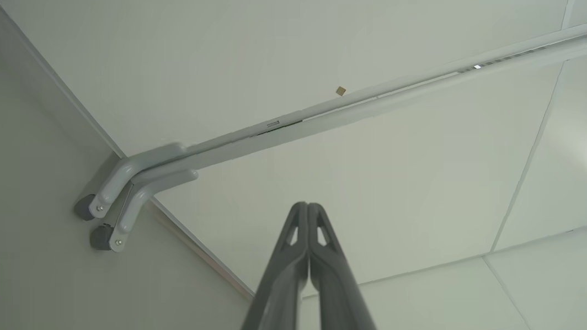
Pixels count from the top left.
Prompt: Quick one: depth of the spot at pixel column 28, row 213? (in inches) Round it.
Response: It's about 20 inches away.

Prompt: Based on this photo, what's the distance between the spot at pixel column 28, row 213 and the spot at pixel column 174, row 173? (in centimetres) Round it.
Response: 28 centimetres or so.

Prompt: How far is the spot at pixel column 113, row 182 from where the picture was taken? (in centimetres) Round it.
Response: Roughly 62 centimetres from the viewpoint.

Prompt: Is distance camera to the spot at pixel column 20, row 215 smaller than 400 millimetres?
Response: no

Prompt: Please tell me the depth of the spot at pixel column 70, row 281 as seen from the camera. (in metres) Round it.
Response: 0.54 metres or so.

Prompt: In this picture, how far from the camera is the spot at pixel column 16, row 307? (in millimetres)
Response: 439 millimetres.

